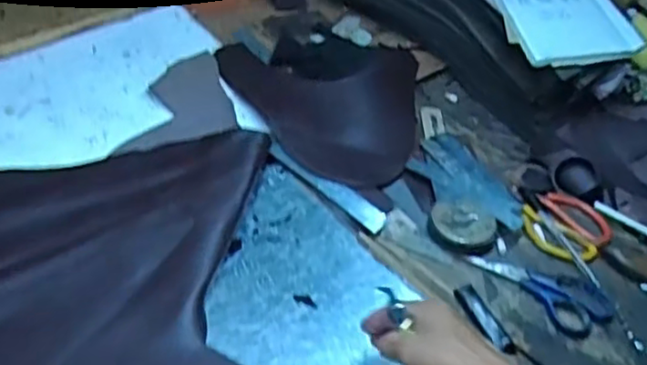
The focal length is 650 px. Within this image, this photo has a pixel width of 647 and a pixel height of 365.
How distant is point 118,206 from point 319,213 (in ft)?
0.732

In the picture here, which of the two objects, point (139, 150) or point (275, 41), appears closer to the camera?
point (139, 150)

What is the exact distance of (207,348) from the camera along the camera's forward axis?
24.35 inches

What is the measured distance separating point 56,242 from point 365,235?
335 millimetres

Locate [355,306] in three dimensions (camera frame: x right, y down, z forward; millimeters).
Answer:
(33, 125, 662)

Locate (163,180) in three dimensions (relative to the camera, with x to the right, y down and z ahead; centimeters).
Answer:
(-18.2, -0.3, 74.3)

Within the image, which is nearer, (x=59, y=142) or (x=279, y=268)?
(x=279, y=268)

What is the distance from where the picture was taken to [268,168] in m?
0.785

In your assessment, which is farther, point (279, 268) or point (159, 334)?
point (279, 268)

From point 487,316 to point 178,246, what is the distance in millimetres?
331

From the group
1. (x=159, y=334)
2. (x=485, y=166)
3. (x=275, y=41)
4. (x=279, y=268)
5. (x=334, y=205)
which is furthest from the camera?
(x=275, y=41)

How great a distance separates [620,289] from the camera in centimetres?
71.1

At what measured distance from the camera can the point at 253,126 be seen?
2.695ft

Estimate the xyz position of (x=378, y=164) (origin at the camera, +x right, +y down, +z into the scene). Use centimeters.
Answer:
(7.0, -2.2, 82.5)

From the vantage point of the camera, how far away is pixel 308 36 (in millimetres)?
1043

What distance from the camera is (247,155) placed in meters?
0.758

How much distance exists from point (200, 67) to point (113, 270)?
34.0 cm

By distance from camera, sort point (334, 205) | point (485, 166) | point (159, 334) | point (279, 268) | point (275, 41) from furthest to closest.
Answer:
point (275, 41) > point (485, 166) > point (334, 205) > point (279, 268) > point (159, 334)

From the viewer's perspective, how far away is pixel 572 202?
79.9 centimetres

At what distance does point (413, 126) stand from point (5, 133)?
517mm

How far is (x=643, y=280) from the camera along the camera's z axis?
2.384 ft

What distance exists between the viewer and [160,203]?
712mm

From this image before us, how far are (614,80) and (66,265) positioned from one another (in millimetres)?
737
